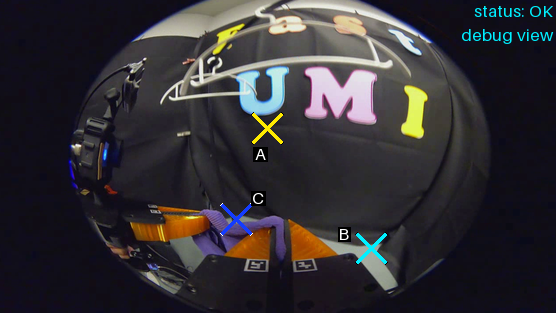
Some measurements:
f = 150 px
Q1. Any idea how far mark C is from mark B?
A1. 1.196 m

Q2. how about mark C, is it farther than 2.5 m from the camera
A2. no

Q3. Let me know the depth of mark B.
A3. The depth is 0.633 m.

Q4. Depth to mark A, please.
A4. Estimated at 0.770 m.

